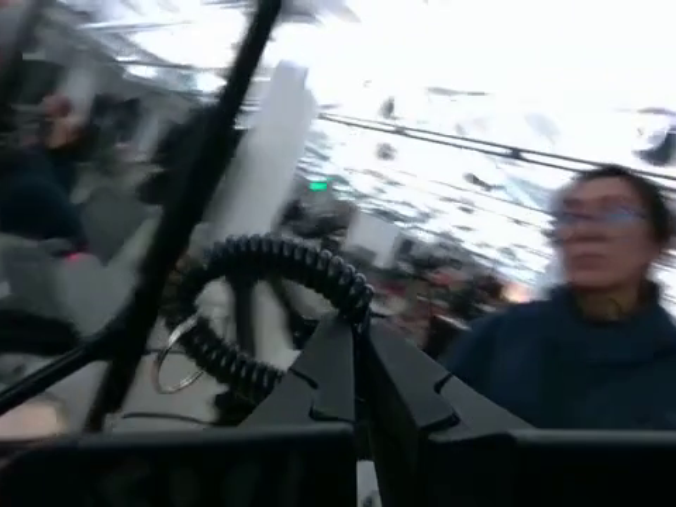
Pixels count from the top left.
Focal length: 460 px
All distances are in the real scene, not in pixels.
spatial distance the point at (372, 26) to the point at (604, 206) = 141 in
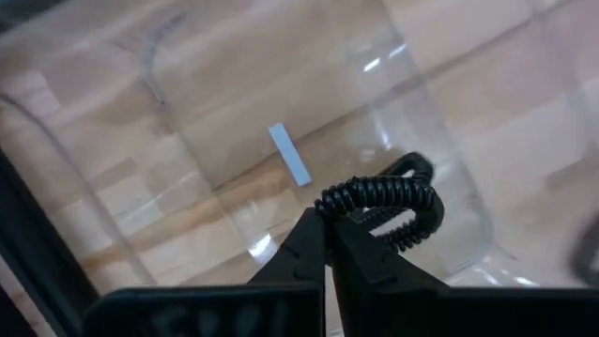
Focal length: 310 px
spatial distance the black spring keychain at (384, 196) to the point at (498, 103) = 5 in
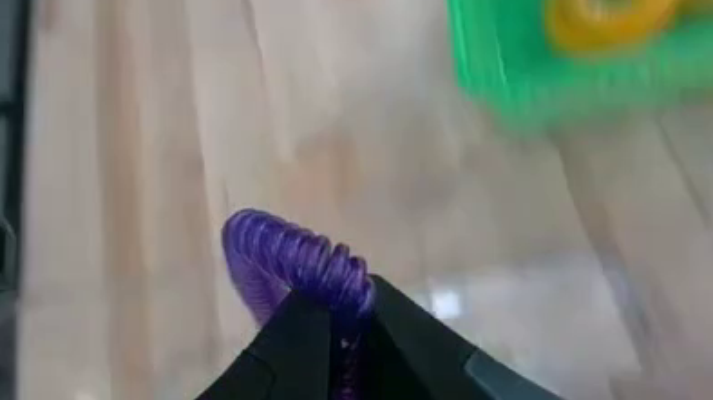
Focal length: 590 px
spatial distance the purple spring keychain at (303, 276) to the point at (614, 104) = 8 in
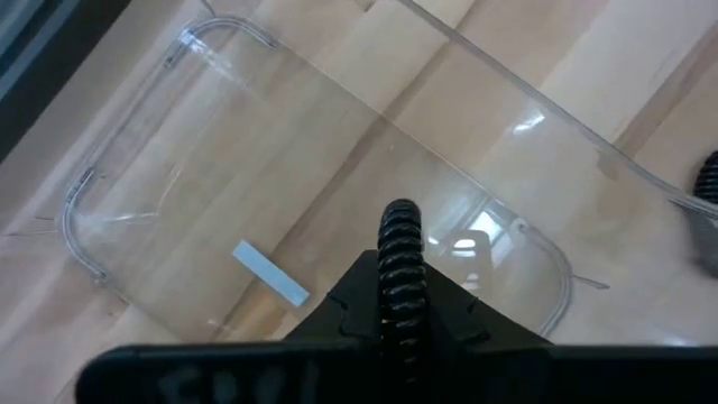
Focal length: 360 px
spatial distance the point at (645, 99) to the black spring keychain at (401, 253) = 7 in
